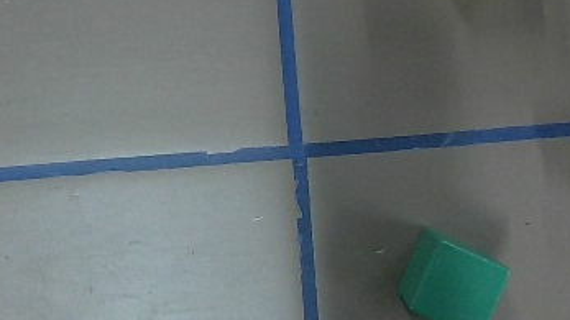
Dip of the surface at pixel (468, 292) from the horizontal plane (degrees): 0
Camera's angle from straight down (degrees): 5
